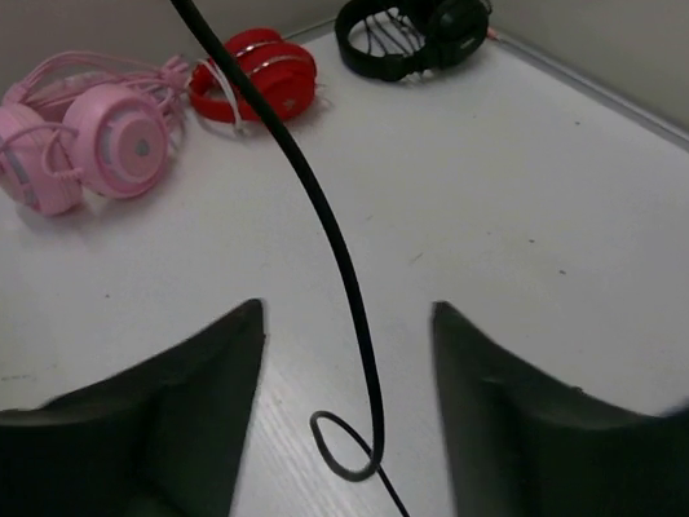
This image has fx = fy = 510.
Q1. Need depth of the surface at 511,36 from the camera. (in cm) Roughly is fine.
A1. ~68 centimetres.

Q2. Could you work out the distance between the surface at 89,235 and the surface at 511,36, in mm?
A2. ~585 millimetres.

